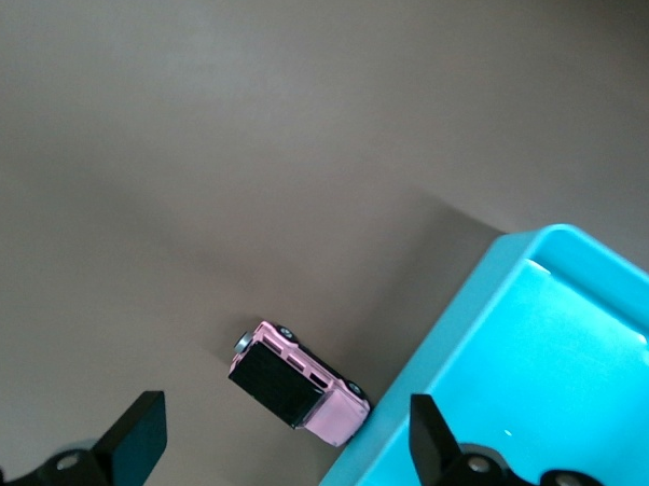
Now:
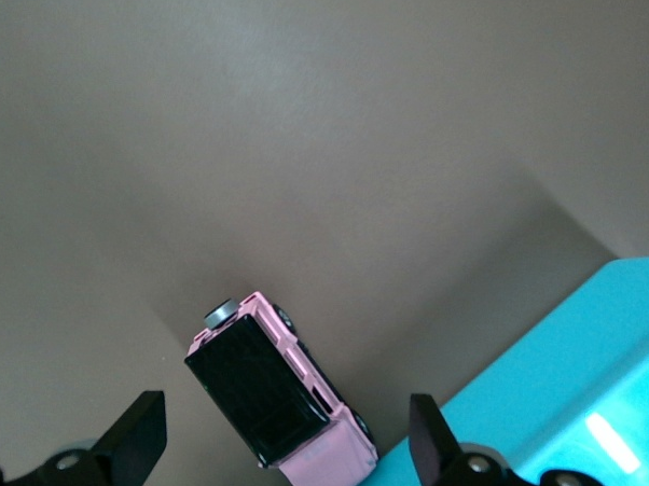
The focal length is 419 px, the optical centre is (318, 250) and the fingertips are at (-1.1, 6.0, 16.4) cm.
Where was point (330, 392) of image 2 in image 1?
[325, 372]
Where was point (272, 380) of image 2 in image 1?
[282, 376]
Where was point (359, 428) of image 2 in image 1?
[350, 391]
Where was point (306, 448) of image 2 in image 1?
[318, 412]
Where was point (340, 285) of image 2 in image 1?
[317, 300]
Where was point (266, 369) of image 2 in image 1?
[277, 371]
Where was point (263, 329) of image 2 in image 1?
[269, 347]
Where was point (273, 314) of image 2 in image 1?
[276, 333]
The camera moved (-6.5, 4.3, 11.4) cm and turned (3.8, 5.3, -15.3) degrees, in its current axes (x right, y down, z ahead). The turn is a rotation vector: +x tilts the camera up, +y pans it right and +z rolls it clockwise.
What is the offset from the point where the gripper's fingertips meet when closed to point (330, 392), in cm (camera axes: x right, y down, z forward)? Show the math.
Same point in image 1: (325, 372)
Lens distortion: small
With the camera's turn undone = (325, 372) rotated by (-3.8, -5.3, 15.3) degrees = (249, 396)
Parallax in x = 249 - 330 = -81 px
Pixels from centre = 249 - 318 = -69 px
Depth = (focal length * move right - pixels from centre * move ahead) / parallax = (419 * (-6.5) - (-69) * 11.4) / (-81) = (-2723.5 - (-786.6)) / (-81) = -1936.9 / (-81) = 23.9 cm
Right of the camera = (x - centre x) * depth / focal length = (330 - 318) * 23.9 / 419 = 0.7 cm
Down from the camera = (y - centre y) * depth / focal length = (392 - 250) * 23.9 / 419 = 8.1 cm
From the fingertips = (right, down, depth) - fingertips = (0.7, 8.1, 23.9) - (-1.1, 6.0, 16.4) = (1.8, 2.1, 7.5) cm
Would the fingertips close on that exact spot? no
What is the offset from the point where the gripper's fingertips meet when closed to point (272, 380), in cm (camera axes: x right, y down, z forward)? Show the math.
Same point in image 1: (282, 376)
Lens distortion: small
With the camera's turn undone = (282, 376) rotated by (-3.8, -5.3, 15.3) degrees = (205, 389)
Parallax in x = 205 - 272 = -67 px
Pixels from centre = 205 - 318 = -113 px
Depth = (focal length * move right - pixels from centre * move ahead) / parallax = (419 * (-6.5) - (-113) * 11.4) / (-67) = (-2723.5 - (-1288.2)) / (-67) = -1435.3 / (-67) = 21.4 cm
Right of the camera = (x - centre x) * depth / focal length = (272 - 318) * 21.4 / 419 = -2.3 cm
Down from the camera = (y - centre y) * depth / focal length = (380 - 250) * 21.4 / 419 = 6.6 cm
From the fingertips = (right, down, depth) - fingertips = (-2.3, 6.6, 21.4) - (-1.1, 6.0, 16.4) = (-1.2, 0.6, 5.0) cm
Would the fingertips close on that exact spot? no
